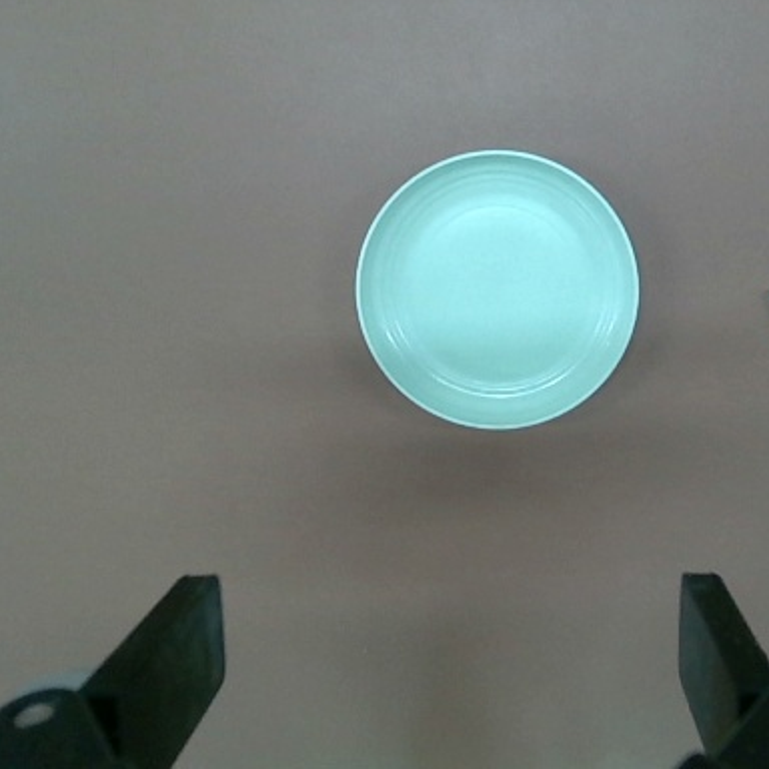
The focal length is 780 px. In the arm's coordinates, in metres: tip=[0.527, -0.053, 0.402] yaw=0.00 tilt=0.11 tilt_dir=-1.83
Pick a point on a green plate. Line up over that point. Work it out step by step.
Green plate: pixel (499, 273)
Spot straight below the gripper: (504, 274)
Gap right in the picture ~ -0.003 m
Gap up in the picture ~ 0.001 m
Picture right, in the arm's axes = (cos(yaw), sin(yaw)) = (cos(0.00), sin(0.00)) = (1.000, 0.000)
Picture up, in the arm's axes = (-sin(yaw), cos(yaw)) = (0.000, 1.000)
Move = gap right * picture right + gap up * picture up = -0.003 * (1.000, 0.000) + 0.001 * (0.000, 1.000) = (-0.003, 0.001) m
Goal = tip + move = (0.527, -0.053) + (-0.003, 0.001) = (0.524, -0.052) m
Distance to move = sqrt((-0.003)**2 + 0.001**2) = 0.003 m
Already lined up (within 0.02 m)? 0.003 < 0.02, so yes
